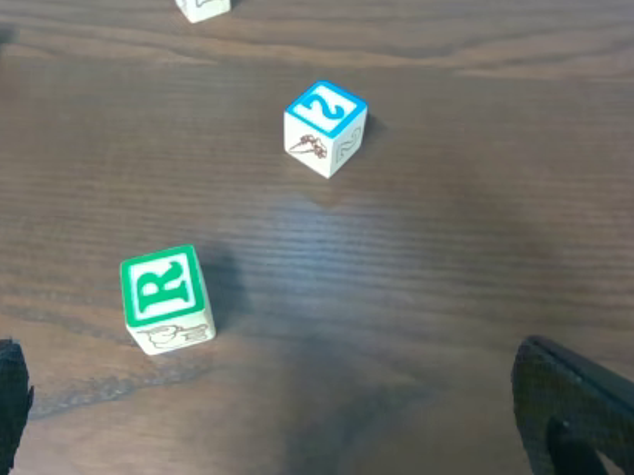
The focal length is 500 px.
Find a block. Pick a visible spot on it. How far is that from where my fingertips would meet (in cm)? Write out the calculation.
Where the fingertips would meet: pixel (261, 378), depth: about 9.5 cm
Block: pixel (165, 298), depth: about 18.7 cm
Forward = object depth - fingertip depth = 18.7 - 9.5 = 9.2 cm
Right of the fingertips: about -3.6 cm
Down from the fingertips: about 0.4 cm
Total distance = sqrt(forward^2 + right^2 + down^2) = sqrt(9.2^2 + (-3.6)^2 + 0.4^2) = 9.9 cm
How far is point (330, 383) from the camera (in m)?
0.196
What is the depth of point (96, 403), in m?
0.196
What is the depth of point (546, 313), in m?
0.208
